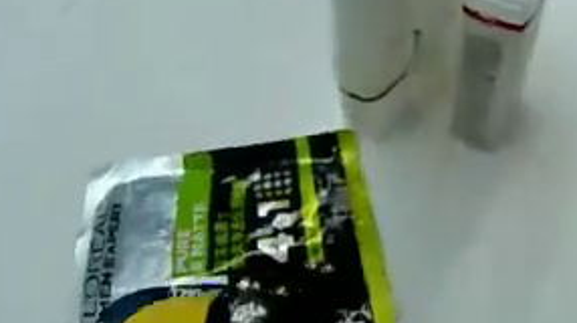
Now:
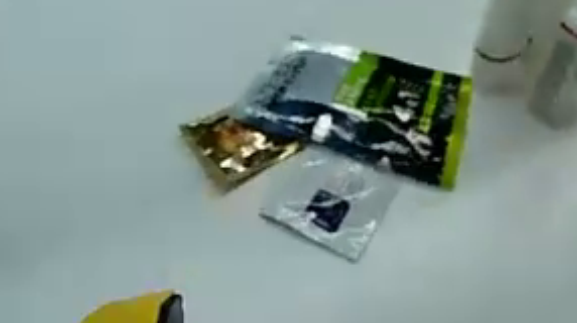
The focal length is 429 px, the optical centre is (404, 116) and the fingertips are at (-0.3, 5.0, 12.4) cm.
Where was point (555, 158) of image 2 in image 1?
[510, 202]
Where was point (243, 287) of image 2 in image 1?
out of view
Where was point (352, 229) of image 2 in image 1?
out of view
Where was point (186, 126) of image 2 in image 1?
out of view
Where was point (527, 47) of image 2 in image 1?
[416, 47]
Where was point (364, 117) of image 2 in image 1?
[225, 283]
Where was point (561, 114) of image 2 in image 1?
[497, 131]
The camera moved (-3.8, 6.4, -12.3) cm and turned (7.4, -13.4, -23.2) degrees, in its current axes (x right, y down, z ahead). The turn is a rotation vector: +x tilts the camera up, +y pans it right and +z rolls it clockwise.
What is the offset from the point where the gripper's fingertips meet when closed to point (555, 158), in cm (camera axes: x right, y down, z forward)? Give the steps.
Match in image 1: (510, 202)
Lens distortion: small
With the camera's turn undone = (510, 202) rotated by (-7.4, 13.4, 23.2) degrees = (568, 331)
Shift in y = 331 - 158 = 173 px
Pixels from centre = 331 - 116 = 215 px
Depth = (focal length * move down - pixels from centre * move ahead) / shift = (429 * 6.4 - 215 * (-12.3)) / 173 = (2745.6 - (-2644.5)) / 173 = 5390.1 / 173 = 31.2 cm
Right of the camera ≈ 11.6 cm
Down from the camera ≈ 3.2 cm
Offset = (right, down, depth) - fingertips = (11.6, 3.2, 31.2) - (-0.3, 5.0, 12.4) = (11.9, -1.8, 18.8) cm
Would closing now pinch that exact spot? no
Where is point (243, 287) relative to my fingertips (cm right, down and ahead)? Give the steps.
Match in image 1: out of view, so can't triangulate
Depth ≈ 19.5 cm
Right of the camera ≈ -8.2 cm
Down from the camera ≈ 8.8 cm
Offset = (right, down, depth) - fingertips = (-8.2, 8.8, 19.5) - (-0.3, 5.0, 12.4) = (-7.9, 3.8, 7.1) cm
Would closing now pinch that exact spot? no
